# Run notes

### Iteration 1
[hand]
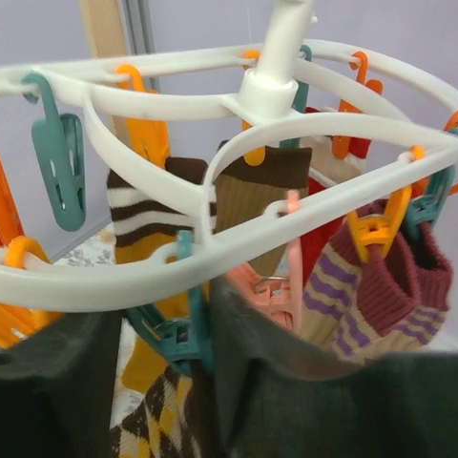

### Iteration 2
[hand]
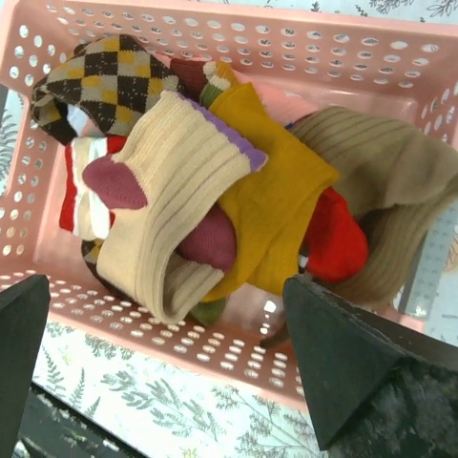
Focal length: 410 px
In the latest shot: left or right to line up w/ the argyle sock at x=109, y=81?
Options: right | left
left
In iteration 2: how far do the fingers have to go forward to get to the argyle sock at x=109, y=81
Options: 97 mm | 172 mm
172 mm
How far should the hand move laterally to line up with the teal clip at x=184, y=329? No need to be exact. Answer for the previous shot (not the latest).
Right: 6 mm.
